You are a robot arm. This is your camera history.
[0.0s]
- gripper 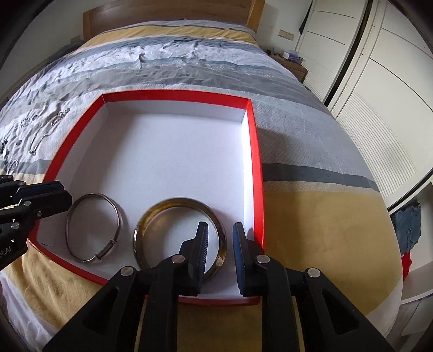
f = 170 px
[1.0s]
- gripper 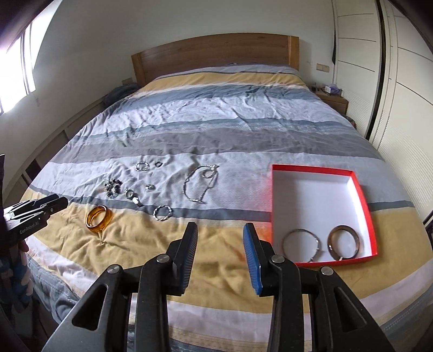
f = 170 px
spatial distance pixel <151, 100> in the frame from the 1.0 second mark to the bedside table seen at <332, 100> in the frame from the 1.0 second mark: 165 centimetres
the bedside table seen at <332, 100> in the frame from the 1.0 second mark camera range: 122 centimetres
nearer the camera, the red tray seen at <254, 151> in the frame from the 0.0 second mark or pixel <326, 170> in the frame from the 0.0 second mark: the red tray seen at <254, 151> in the frame from the 0.0 second mark
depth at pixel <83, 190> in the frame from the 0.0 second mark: 13 centimetres
